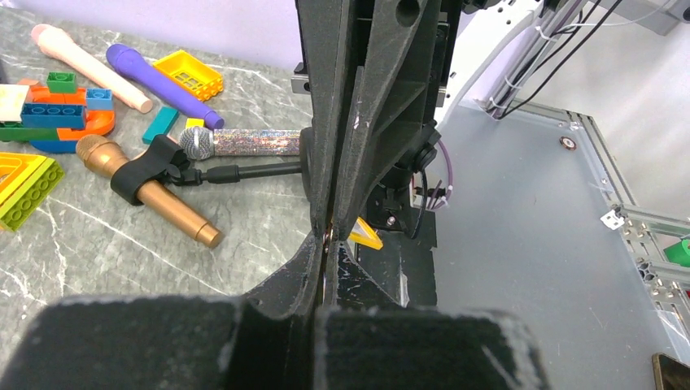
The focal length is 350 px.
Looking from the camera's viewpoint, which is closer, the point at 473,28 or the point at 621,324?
the point at 473,28

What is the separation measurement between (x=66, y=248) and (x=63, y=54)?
0.345 meters

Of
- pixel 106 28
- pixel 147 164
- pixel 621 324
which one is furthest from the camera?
pixel 106 28

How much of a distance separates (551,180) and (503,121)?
16.8 centimetres

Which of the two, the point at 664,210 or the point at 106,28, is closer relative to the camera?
the point at 106,28

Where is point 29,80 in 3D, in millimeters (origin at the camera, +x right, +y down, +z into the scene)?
(-474, -177, 524)

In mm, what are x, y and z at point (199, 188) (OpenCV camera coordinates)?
(-210, -12, 510)

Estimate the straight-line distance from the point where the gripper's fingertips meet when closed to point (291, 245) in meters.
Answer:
0.353

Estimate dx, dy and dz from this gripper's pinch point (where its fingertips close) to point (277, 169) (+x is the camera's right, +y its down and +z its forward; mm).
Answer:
(-88, -57, 351)

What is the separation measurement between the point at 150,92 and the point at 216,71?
113 mm

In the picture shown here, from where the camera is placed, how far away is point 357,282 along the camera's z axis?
91 millimetres

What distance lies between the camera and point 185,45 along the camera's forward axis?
72.4 centimetres

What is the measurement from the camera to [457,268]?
1.720 ft

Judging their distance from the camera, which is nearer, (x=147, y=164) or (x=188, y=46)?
(x=147, y=164)

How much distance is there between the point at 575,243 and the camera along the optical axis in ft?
2.002

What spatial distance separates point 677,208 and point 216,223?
5.401 feet

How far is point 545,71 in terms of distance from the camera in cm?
87.7

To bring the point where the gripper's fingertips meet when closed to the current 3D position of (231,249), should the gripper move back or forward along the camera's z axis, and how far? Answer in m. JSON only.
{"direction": "forward", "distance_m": 0.319}

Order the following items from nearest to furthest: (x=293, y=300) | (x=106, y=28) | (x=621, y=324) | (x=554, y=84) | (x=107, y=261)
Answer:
(x=293, y=300)
(x=107, y=261)
(x=621, y=324)
(x=106, y=28)
(x=554, y=84)

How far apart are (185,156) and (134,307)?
0.505 metres

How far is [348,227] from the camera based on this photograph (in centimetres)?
12.7

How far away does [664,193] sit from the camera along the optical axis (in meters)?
1.246

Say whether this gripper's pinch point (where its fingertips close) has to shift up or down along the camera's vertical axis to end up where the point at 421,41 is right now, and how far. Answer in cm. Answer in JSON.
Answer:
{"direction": "up", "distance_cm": 8.1}

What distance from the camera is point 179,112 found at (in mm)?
578

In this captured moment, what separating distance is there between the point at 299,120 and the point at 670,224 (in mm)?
737

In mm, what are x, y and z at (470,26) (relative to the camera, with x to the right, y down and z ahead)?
(157, -212, 431)

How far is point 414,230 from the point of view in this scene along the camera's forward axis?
539 mm
